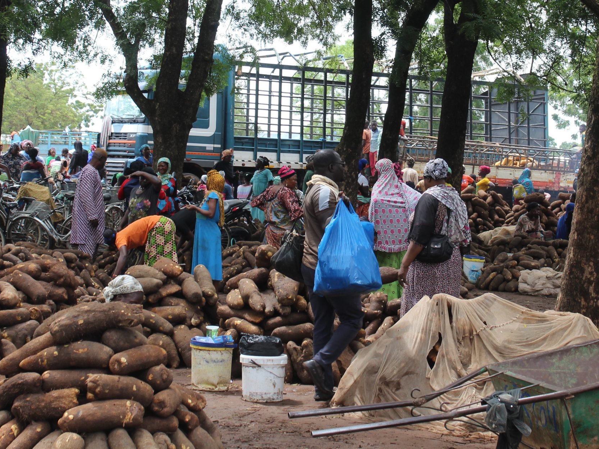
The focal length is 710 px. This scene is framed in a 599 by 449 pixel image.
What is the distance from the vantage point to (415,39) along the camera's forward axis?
12797 millimetres

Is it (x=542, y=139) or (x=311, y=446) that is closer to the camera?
(x=311, y=446)

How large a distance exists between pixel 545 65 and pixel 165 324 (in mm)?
9214

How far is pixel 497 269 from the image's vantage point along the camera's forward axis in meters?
11.5

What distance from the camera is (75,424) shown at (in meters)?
3.67

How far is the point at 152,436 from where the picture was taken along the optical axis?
12.7 ft

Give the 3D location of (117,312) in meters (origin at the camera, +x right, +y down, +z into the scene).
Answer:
(-1.10, 0.53, 4.27)

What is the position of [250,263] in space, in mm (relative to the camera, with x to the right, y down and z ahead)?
(-692, 559, 10076)

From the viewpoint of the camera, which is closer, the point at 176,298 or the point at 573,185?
the point at 176,298

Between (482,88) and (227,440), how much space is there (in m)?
18.9

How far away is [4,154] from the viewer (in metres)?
17.7

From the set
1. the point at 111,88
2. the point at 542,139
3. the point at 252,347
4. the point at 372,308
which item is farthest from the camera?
the point at 542,139

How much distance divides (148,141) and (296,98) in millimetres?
4027

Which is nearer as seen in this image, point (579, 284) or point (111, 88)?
point (579, 284)

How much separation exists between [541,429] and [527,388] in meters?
0.24

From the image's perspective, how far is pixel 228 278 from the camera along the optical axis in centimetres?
1023

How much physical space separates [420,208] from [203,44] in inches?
314

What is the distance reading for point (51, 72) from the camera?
2116 inches

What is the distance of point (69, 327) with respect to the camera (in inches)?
162

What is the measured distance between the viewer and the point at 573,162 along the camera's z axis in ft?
69.9

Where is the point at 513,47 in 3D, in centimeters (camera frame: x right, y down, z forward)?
(366, -303, 1203)

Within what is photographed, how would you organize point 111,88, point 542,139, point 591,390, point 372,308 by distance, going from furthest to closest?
point 542,139, point 111,88, point 372,308, point 591,390

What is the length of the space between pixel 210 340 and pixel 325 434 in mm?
2585
